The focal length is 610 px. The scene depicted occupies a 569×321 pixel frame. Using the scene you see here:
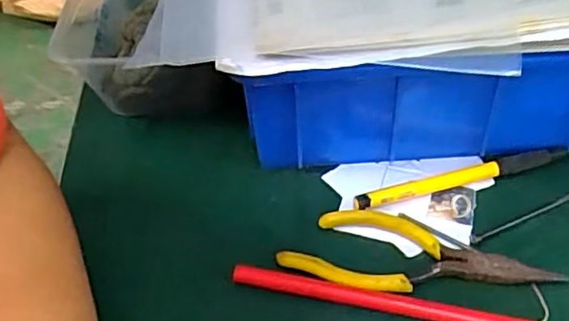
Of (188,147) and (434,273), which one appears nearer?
(434,273)

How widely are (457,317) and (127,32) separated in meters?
0.286

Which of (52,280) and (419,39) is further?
(419,39)

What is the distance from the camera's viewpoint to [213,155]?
0.387m

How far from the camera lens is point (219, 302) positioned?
314 millimetres

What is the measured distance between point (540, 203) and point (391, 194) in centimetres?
8.5

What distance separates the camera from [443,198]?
346 millimetres

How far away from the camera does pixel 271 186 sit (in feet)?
1.191

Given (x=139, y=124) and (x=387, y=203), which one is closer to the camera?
(x=387, y=203)

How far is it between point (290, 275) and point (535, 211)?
5.60 inches

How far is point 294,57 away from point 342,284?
11.6 cm

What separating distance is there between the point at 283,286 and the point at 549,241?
0.146m

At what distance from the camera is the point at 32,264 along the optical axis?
24.8cm

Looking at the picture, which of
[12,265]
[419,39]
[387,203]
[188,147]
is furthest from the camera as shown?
[188,147]

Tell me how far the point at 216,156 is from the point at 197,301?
10.0cm

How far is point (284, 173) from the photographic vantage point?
1.210ft

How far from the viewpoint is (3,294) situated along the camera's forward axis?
0.773 ft

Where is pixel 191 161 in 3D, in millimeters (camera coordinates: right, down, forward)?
(-58, 1, 391)

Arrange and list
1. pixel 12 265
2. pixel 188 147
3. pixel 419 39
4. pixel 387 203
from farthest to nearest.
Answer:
pixel 188 147, pixel 387 203, pixel 419 39, pixel 12 265

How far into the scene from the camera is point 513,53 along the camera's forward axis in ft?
0.960

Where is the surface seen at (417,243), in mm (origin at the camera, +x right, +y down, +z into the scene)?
(71, 44, 325)

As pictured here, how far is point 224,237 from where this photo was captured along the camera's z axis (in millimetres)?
349

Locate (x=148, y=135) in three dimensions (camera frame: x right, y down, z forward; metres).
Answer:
(-0.089, -0.017, 0.408)
